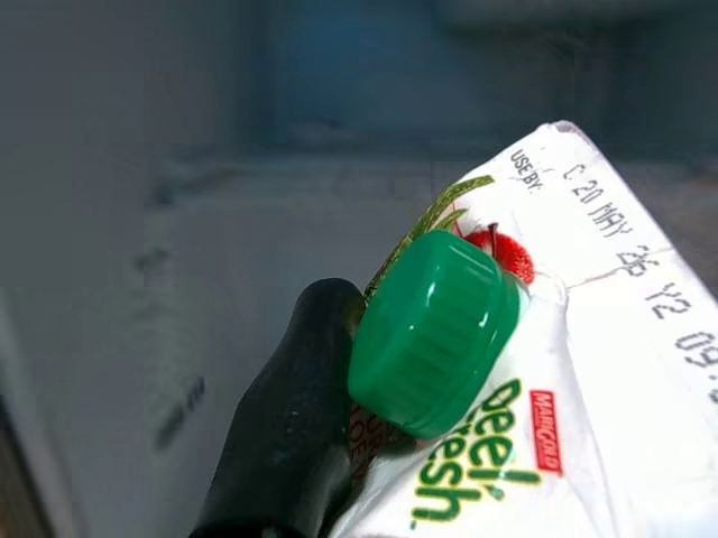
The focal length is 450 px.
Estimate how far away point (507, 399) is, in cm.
6.0
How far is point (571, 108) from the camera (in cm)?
42.8
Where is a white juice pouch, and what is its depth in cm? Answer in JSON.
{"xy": [587, 437], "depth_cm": 5.8}
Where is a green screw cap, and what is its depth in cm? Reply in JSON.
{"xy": [440, 319], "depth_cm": 6.2}
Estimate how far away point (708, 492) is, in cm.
5.6
